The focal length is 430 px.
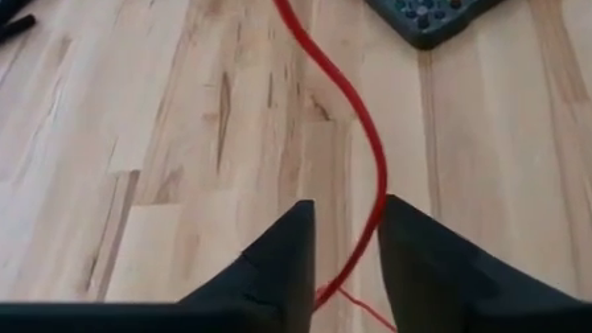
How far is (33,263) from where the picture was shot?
341 mm

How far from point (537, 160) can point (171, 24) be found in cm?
35.6

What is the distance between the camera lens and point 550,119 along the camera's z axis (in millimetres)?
269

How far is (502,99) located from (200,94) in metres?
0.24

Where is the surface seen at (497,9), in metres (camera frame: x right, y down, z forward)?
(0.157, -0.121, 0.319)

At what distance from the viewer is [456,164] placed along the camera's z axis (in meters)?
0.27

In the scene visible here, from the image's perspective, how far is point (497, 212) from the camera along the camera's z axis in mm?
253

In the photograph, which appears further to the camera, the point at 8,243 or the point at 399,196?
the point at 8,243

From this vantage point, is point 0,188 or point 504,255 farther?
point 0,188

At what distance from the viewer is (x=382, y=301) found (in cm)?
25.1

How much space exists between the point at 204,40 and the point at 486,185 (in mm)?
283

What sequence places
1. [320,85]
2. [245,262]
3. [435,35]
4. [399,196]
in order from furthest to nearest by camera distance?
[320,85], [435,35], [399,196], [245,262]

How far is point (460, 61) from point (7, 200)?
397mm

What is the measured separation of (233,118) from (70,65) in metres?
0.22

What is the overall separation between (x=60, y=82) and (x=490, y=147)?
0.41 m

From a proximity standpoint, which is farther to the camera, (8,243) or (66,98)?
(66,98)

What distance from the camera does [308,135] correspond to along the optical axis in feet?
1.05

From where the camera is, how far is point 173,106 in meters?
0.38

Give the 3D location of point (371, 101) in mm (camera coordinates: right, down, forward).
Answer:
(57, -49, 317)

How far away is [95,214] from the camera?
34.5 cm

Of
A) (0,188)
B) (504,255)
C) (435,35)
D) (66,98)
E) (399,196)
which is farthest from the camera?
(66,98)

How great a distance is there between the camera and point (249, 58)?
376 mm

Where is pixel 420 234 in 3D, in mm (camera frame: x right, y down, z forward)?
(24, 13, 82)
